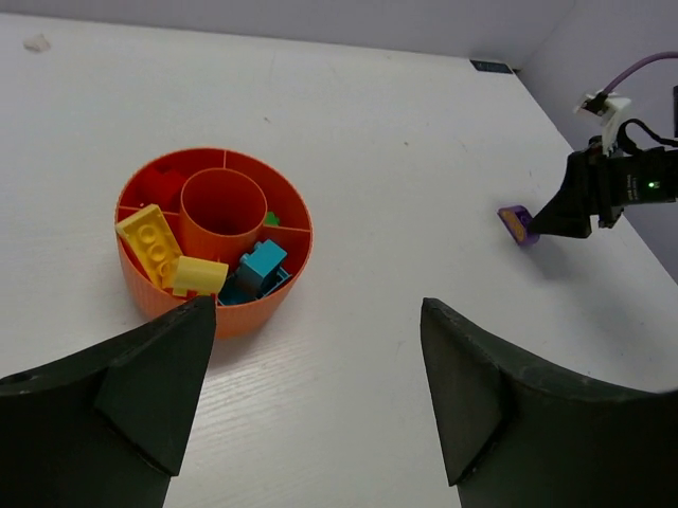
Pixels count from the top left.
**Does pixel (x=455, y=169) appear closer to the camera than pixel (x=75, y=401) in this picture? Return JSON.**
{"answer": false}

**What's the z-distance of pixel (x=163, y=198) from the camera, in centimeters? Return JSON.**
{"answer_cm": 32.2}

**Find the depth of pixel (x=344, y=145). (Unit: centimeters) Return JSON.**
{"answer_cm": 56.0}

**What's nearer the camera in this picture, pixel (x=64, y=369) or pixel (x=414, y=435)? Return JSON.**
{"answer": "pixel (x=64, y=369)"}

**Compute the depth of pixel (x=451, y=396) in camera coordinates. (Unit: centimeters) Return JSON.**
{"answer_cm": 10.8}

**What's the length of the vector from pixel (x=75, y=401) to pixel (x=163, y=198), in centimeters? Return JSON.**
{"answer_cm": 27.5}

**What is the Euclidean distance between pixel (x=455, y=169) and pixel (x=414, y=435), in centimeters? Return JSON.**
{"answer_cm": 38.9}

